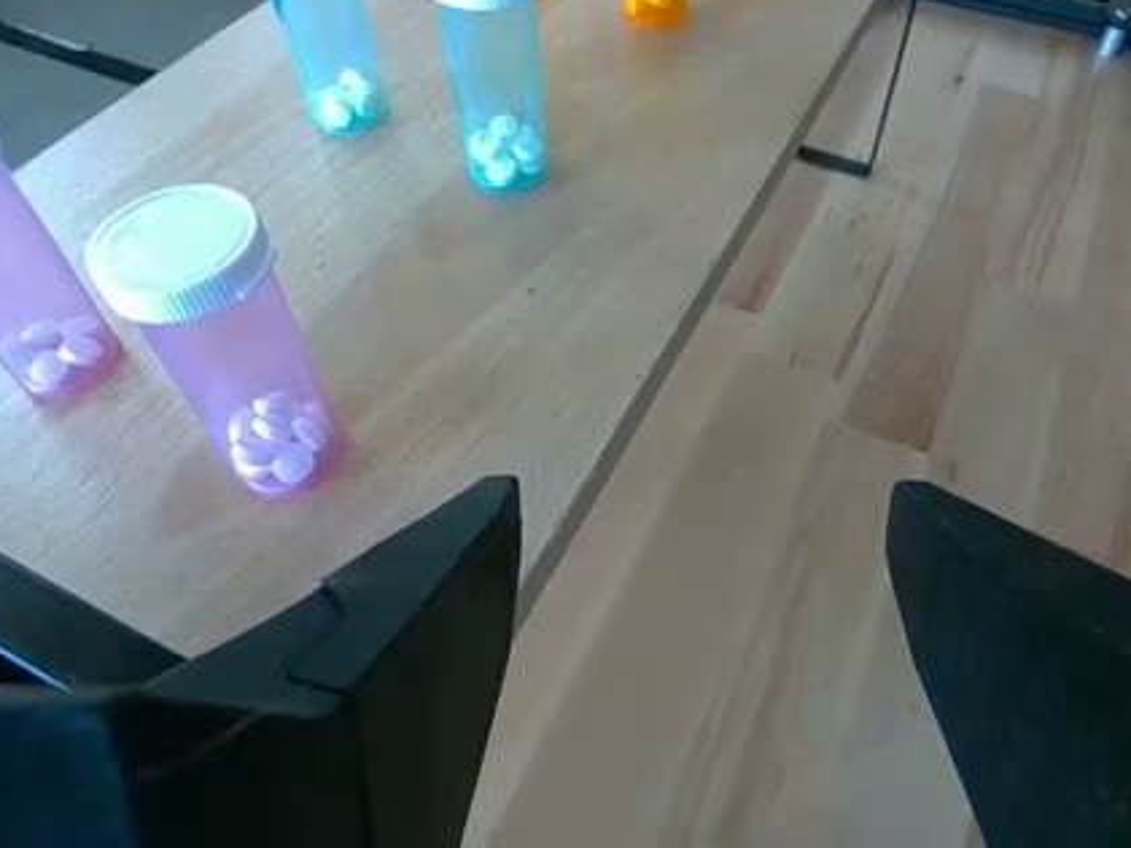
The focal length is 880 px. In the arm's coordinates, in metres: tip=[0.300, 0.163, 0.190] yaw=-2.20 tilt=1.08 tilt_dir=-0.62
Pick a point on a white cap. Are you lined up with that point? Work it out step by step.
White cap: pixel (179, 254)
Spot straight below the gripper: below the picture
Gap right in the picture ≈ -0.083 m
Gap up in the picture ≈ 0.045 m
Picture right, in the arm's axes = (cos(yaw), sin(yaw)) = (cos(-2.20), sin(-2.20)) = (-0.589, -0.808)
Picture up, in the arm's axes = (-sin(yaw), cos(yaw)) = (0.808, -0.589)
Move = gap right × picture right + gap up × picture up = -0.083 × (-0.589, -0.808) + 0.045 × (0.808, -0.589) = (0.085, 0.041) m
New position = tip + move = (0.300, 0.163) + (0.085, 0.041) = (0.385, 0.204) m
Distance to move = √(0.085² + 0.041²) = 0.094 m
Lined up (within 0.02 m)? 0.094 ≥ 0.02, so no
